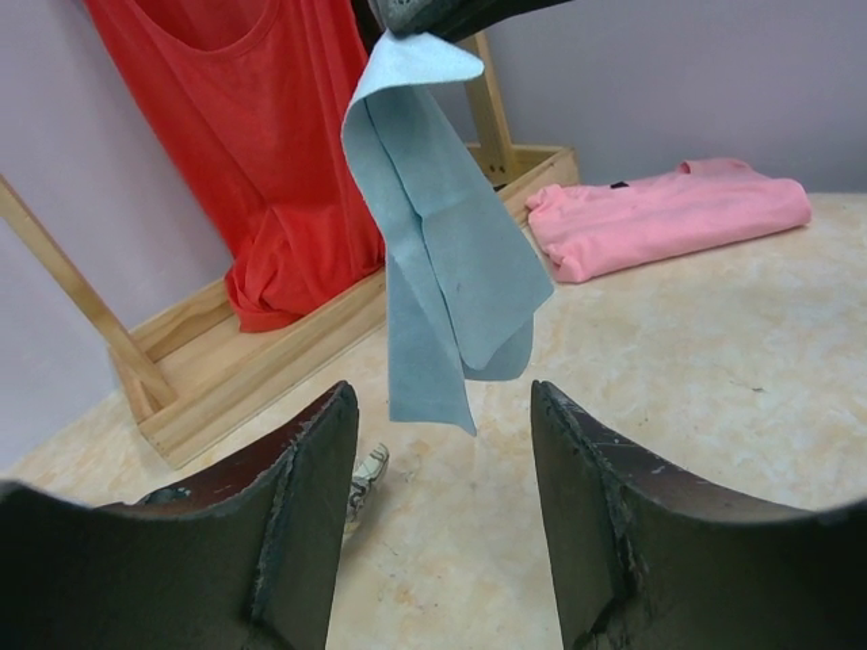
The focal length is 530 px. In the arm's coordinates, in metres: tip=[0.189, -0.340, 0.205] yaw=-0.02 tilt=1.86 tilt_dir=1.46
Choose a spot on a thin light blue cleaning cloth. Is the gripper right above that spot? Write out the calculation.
Thin light blue cleaning cloth: pixel (440, 271)
Going straight down, the gripper lands: below the picture
Error right in the picture ≈ 0.005 m
Error up in the picture ≈ 0.027 m
Picture right, in the arm's axes = (cos(yaw), sin(yaw)) = (cos(-0.02), sin(-0.02)) = (1.000, -0.020)
Picture up, in the arm's axes = (-sin(yaw), cos(yaw)) = (0.020, 1.000)
Move = error right × picture right + error up × picture up = 0.005 × (1.000, -0.020) + 0.027 × (0.020, 1.000) = (0.006, 0.027) m
Target = tip + move = (0.189, -0.340) + (0.006, 0.027) = (0.195, -0.313) m
Length of the move = √(0.006² + 0.027²) = 0.028 m
Lined up (within 0.02 m)? 0.028 ≥ 0.02, so no
